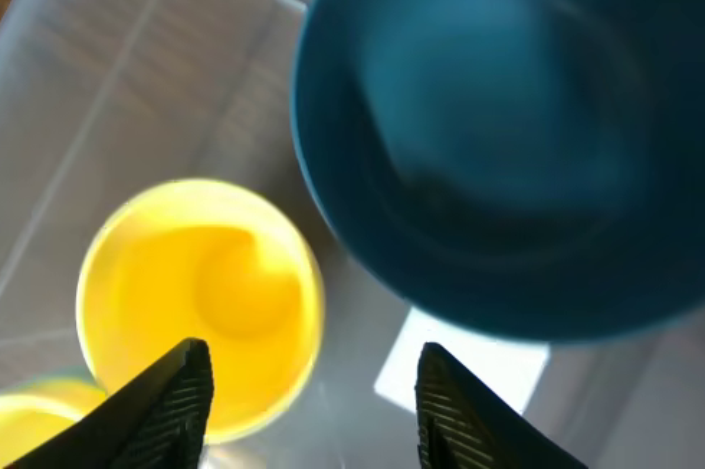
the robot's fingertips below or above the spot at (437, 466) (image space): above
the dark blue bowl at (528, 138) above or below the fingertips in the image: above
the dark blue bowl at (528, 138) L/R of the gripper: right
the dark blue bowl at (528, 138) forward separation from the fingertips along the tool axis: 14.1cm
